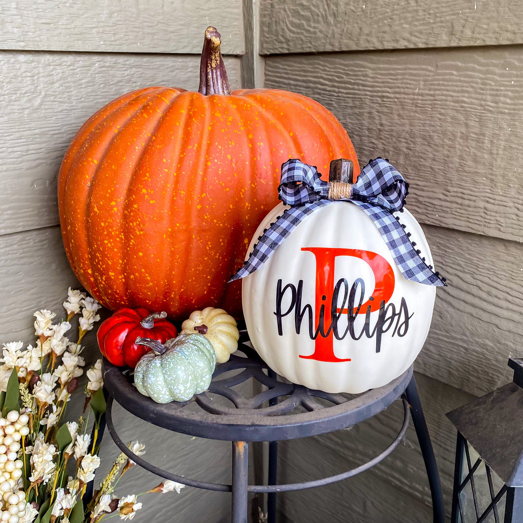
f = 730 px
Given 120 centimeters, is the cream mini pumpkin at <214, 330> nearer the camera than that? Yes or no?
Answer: yes
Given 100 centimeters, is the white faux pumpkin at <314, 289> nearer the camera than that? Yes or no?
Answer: yes
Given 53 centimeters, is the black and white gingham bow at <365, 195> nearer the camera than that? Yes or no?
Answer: no
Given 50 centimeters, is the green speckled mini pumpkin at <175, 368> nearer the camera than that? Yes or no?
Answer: no
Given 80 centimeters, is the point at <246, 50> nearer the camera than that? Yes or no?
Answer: no
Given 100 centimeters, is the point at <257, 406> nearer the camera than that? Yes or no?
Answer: yes
